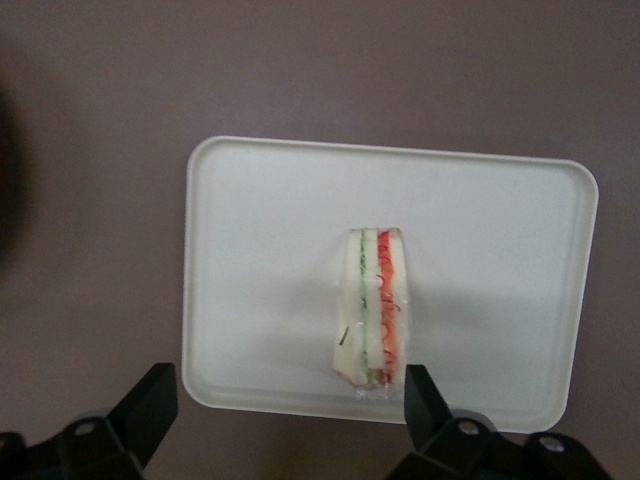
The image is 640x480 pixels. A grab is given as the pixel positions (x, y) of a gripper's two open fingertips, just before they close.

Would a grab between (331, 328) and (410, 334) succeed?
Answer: Yes

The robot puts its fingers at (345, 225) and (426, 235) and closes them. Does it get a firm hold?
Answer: No

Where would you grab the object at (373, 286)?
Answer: [[328, 312], [417, 321]]

